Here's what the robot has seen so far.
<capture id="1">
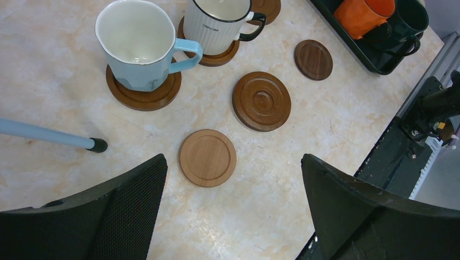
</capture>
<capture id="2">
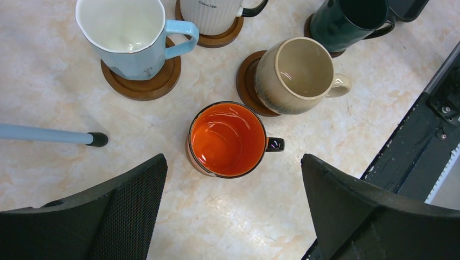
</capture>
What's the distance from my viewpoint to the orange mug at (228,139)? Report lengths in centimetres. 34.1 cm
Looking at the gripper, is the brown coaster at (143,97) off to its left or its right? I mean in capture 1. left
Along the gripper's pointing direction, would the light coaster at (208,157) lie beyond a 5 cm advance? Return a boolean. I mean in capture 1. true
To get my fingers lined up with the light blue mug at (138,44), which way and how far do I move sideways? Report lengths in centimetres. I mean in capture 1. left by 13.5 cm
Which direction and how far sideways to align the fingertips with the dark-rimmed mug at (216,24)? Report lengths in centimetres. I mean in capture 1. left by 2.3 cm
